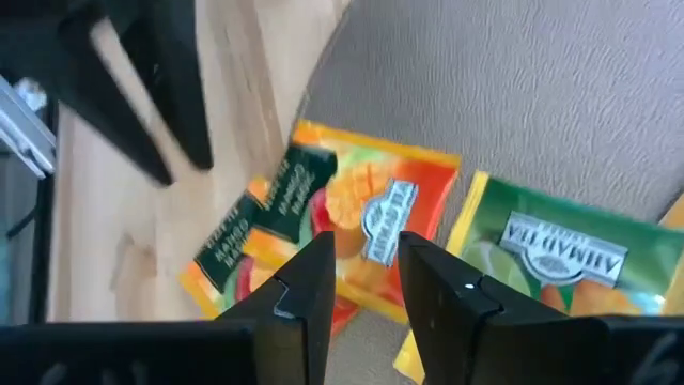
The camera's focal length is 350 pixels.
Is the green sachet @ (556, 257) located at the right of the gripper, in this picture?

yep

